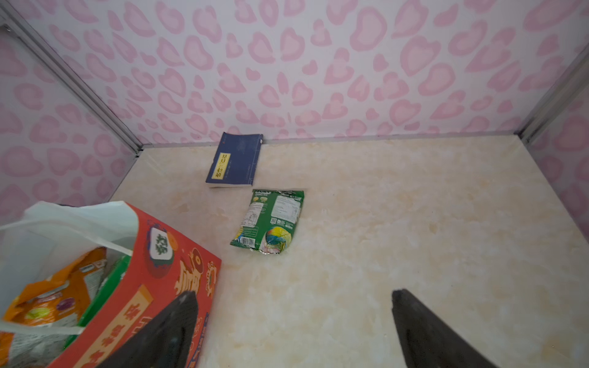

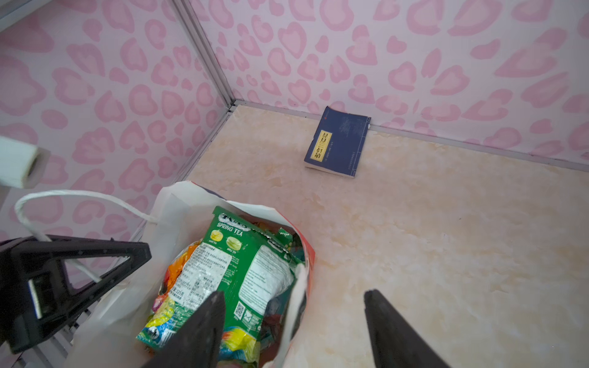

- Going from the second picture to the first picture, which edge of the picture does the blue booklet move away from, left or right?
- right
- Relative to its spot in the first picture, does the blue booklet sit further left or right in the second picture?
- right
